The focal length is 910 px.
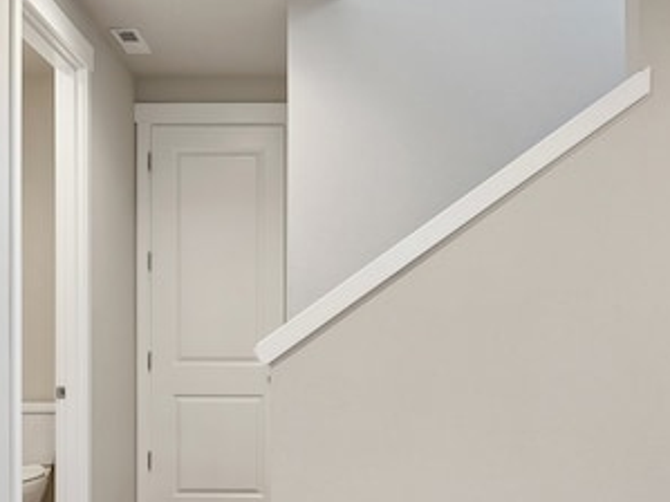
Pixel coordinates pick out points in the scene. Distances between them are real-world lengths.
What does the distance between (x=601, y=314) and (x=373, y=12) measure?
1.86 metres

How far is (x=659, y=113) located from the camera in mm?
2526

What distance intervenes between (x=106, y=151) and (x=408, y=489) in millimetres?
2513

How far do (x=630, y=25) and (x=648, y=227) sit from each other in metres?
0.60

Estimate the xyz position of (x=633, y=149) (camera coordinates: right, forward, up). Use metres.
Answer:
(0.81, 2.51, 0.27)

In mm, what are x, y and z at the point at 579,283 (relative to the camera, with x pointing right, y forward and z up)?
(660, 2465, -90)

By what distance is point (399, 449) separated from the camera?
7.96 feet

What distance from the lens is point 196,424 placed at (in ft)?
15.8

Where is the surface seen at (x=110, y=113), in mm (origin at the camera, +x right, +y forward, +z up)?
(-1066, 4392, 649)

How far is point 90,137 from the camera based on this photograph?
3.94 metres

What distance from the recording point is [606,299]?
246cm

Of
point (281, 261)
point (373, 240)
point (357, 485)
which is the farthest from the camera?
point (281, 261)

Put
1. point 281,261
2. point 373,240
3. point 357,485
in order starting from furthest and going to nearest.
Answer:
point 281,261 > point 373,240 > point 357,485

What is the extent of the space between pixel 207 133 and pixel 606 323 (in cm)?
297

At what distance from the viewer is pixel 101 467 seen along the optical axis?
4.05 metres

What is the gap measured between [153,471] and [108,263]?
122cm

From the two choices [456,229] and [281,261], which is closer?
[456,229]

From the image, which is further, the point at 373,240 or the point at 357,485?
the point at 373,240

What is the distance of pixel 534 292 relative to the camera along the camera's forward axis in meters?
2.46

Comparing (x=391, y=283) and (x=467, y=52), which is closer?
(x=391, y=283)

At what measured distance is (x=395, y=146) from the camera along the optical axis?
3.74 metres

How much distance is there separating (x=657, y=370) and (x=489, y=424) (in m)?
0.48

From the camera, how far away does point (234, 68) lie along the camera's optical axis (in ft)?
15.8
